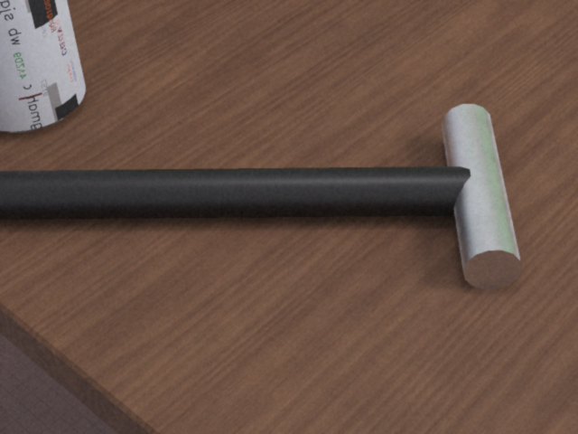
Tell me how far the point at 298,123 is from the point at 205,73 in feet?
0.25

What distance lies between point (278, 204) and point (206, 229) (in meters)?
0.04

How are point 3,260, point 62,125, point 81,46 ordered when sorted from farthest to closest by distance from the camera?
point 81,46, point 62,125, point 3,260

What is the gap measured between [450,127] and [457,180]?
4.6 cm

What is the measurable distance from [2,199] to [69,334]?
86 millimetres

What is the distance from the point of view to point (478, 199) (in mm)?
461

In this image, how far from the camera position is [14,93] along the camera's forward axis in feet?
1.73

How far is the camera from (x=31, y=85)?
52.7 cm

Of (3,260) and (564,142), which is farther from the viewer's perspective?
(564,142)

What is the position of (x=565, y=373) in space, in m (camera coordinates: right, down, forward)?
(0.120, 0.068, 0.416)

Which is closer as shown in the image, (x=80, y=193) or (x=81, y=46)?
(x=80, y=193)

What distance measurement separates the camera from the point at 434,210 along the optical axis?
47.8 cm

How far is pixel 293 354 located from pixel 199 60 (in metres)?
0.24

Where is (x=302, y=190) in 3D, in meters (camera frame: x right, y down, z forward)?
(0.007, -0.013, 0.475)

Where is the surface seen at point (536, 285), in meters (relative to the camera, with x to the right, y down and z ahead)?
(0.117, 0.032, 0.454)

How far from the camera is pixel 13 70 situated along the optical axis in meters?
0.52

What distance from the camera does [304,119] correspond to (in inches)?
21.78

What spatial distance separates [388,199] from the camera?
474 millimetres

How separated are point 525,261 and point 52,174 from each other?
23.8 centimetres

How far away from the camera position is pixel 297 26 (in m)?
0.62

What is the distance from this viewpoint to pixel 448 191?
1.551 feet

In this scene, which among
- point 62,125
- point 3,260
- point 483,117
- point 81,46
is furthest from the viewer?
point 81,46
